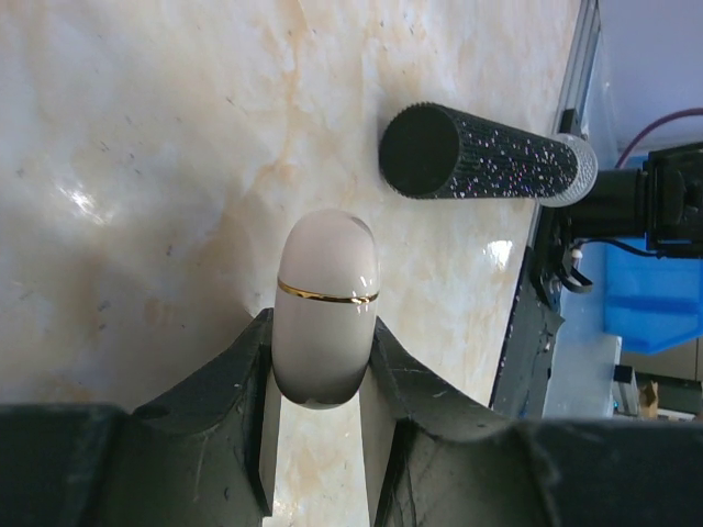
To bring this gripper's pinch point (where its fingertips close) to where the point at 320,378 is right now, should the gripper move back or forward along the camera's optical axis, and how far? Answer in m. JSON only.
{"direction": "back", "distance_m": 0.052}

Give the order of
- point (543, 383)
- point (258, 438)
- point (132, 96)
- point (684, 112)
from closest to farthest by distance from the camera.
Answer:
point (258, 438) → point (132, 96) → point (543, 383) → point (684, 112)

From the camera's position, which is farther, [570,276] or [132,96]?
[570,276]

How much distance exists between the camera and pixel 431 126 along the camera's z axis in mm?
187

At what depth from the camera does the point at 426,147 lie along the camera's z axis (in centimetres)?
19.0

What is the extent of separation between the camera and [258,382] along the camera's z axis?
0.10 m

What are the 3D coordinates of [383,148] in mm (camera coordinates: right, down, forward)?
(13, -48, 201)

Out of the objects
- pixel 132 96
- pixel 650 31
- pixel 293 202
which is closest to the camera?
pixel 132 96

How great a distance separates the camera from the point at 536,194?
0.29 metres

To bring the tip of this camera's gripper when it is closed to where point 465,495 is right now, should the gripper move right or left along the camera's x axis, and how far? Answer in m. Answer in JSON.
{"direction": "right", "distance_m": 0.022}

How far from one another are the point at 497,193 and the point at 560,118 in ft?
0.94

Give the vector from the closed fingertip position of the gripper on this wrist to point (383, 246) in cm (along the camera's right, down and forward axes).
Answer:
(2.5, -2.7, 6.4)

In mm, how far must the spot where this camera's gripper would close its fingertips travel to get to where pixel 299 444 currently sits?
51

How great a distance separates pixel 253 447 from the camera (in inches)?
3.41

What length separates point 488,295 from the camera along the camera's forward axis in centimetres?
32.5

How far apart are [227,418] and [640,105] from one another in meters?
0.80

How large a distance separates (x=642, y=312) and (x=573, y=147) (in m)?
0.43

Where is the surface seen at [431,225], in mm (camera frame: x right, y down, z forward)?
(41, -20, 250)

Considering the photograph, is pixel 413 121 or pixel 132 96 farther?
pixel 413 121

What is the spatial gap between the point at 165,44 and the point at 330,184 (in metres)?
0.08

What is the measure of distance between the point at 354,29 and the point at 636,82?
0.64m

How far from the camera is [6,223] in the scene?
91mm

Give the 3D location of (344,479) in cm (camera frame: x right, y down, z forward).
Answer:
(-0.3, 8.8, 19.4)

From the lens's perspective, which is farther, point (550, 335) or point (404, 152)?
point (550, 335)

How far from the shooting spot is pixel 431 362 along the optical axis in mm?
256

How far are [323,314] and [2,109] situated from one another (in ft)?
0.25

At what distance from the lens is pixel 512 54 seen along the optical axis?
34.9cm
